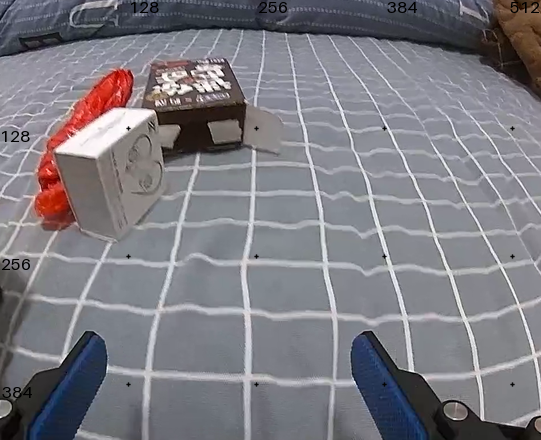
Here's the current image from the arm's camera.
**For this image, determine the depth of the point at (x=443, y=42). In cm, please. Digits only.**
79.2

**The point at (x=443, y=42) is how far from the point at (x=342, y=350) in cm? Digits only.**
93.9

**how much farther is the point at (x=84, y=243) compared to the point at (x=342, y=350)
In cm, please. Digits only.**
4.7

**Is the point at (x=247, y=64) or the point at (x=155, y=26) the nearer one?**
point at (x=247, y=64)

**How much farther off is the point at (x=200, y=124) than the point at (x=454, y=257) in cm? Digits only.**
5.4

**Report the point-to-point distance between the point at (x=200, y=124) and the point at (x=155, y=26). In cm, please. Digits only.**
62.1

